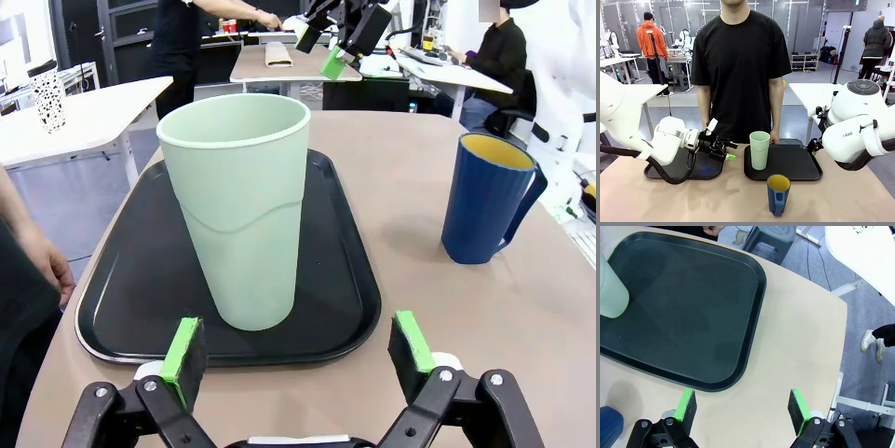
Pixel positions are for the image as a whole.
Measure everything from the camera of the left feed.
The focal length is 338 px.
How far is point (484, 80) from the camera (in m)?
1.569
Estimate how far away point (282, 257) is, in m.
0.217
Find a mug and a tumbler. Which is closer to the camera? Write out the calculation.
Mug: at (489, 199), depth ≈ 26.1 cm
Tumbler: at (240, 205), depth ≈ 17.4 cm
Compare the depths: 17.4 < 26.1
Closer to the camera: tumbler
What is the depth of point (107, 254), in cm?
31.6
